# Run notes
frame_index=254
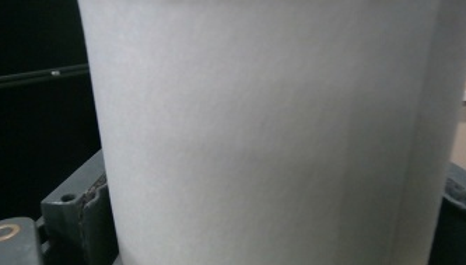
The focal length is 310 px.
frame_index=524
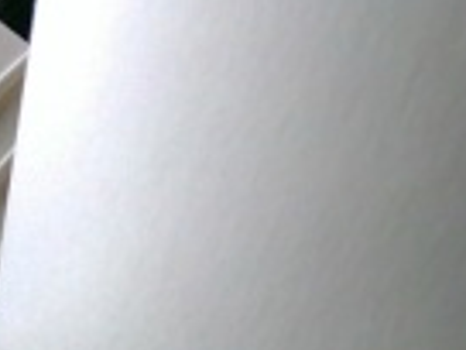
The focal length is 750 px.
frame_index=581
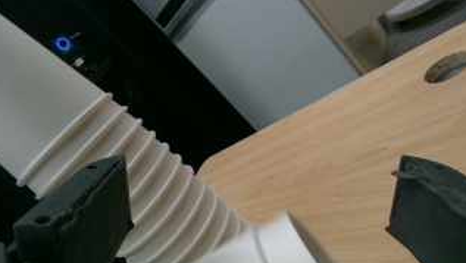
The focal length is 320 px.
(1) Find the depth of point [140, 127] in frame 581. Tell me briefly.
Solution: Estimated at 224 millimeters.
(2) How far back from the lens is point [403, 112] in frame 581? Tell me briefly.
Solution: Estimated at 362 millimeters.
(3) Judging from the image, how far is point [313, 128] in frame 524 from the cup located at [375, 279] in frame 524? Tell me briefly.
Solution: About 11 millimeters.
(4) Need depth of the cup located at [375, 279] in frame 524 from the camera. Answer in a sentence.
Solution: I'd say 51 millimeters.
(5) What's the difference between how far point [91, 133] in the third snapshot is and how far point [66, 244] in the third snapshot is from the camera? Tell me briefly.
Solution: Roughly 135 millimeters farther from the camera.
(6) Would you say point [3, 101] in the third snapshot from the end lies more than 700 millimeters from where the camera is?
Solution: Yes
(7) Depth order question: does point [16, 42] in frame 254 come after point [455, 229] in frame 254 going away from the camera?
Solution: Yes
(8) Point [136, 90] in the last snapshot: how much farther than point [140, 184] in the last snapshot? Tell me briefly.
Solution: Around 1397 millimeters deeper.
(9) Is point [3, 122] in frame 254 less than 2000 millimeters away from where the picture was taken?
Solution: Yes
